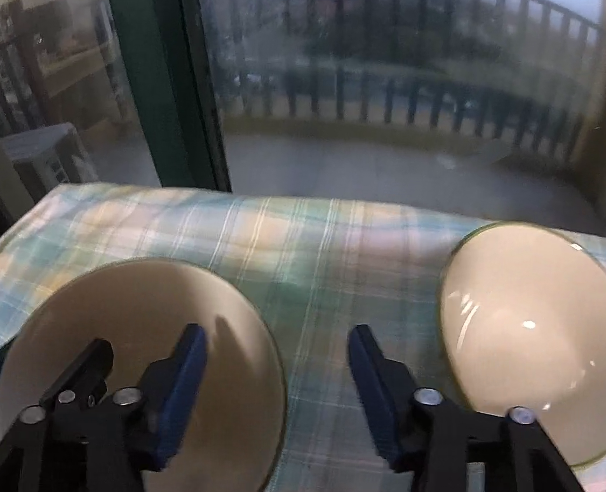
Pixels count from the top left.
Question: Quick one: depth of the point at [514, 228] (meters)?
Answer: approximately 0.149 m

Question: Quick one: depth of the point at [553, 296] (meters)?
Answer: approximately 0.145 m

Question: Quick one: depth of the point at [103, 215] (meters)?
Answer: approximately 0.261 m

Question: Quick one: depth of the point at [318, 33] (meters)?
Answer: approximately 0.332 m

Question: Quick one: depth of the point at [363, 47] (meters)?
Answer: approximately 0.334 m

Question: Quick one: depth of the point at [286, 225] (meters)?
Answer: approximately 0.247 m

